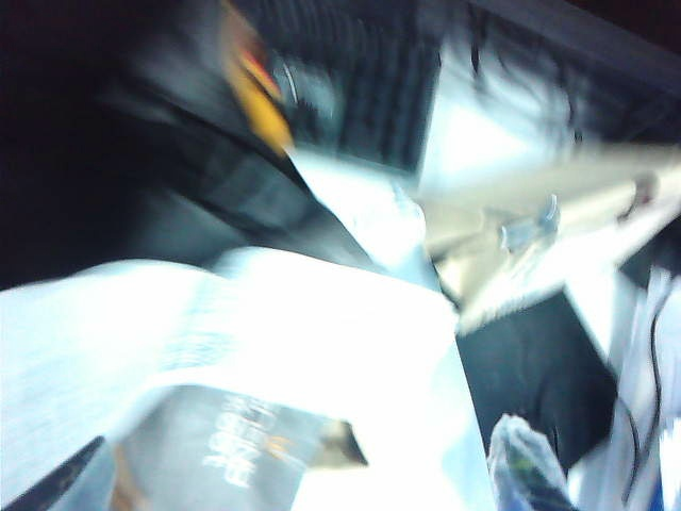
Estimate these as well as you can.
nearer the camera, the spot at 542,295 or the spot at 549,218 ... spot at 549,218
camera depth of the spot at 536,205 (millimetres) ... 326
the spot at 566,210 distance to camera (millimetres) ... 312
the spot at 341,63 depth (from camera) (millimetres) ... 401
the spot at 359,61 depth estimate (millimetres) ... 406
